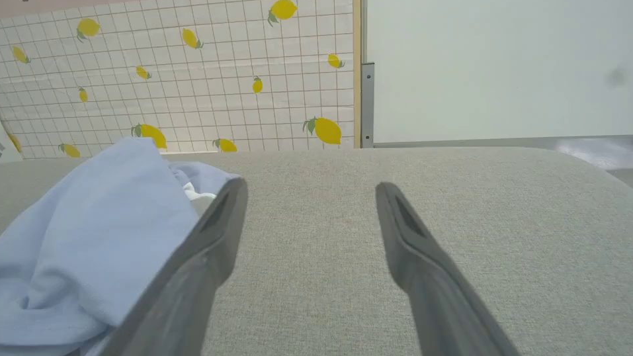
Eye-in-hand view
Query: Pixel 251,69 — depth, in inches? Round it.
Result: roughly 37 in
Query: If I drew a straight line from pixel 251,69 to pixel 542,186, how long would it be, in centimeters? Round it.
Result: roughly 78 cm
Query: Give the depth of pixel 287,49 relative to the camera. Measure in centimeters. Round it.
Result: roughly 90 cm
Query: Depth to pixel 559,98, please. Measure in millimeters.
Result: roughly 1079 mm
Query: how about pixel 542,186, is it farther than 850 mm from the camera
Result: nope
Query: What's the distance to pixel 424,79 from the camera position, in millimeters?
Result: roughly 1077 mm
